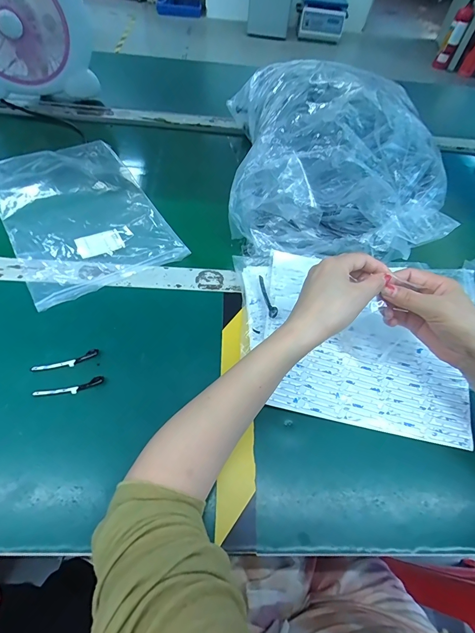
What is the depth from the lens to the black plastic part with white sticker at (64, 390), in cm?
37.2
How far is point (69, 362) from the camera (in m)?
0.39
